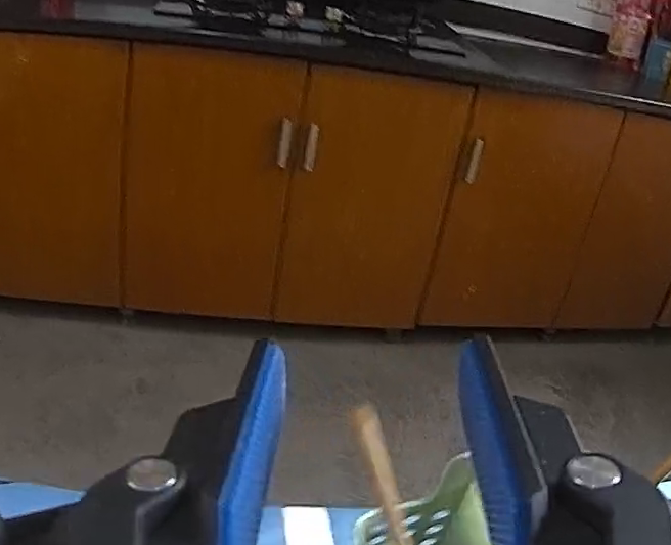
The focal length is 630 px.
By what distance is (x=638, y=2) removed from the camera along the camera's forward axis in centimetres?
171.4

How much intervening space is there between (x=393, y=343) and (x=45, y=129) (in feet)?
3.355

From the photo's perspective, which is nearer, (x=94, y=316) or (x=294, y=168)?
(x=294, y=168)

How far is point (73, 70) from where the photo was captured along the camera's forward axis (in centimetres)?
117.4

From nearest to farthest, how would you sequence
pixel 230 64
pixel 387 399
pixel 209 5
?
pixel 230 64 → pixel 209 5 → pixel 387 399

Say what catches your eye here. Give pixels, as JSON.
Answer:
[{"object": "wooden stick", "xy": [384, 498]}]

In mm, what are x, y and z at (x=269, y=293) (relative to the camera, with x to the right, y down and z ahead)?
(-161, 53, 1535)

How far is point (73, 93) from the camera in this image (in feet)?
3.939

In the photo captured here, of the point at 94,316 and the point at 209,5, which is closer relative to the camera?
the point at 209,5

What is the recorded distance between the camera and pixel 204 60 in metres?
1.208

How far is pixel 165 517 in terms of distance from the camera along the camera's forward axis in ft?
0.270

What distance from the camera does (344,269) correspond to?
152.2 cm

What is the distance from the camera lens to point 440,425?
142.8 centimetres

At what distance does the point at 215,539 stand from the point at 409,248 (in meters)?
1.455

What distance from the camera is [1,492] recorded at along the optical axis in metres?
0.377

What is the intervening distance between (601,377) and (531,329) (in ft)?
0.873

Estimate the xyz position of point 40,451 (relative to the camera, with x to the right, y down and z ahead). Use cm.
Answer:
(-60.0, 37.5, 114.7)

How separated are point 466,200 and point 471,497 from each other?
1210mm
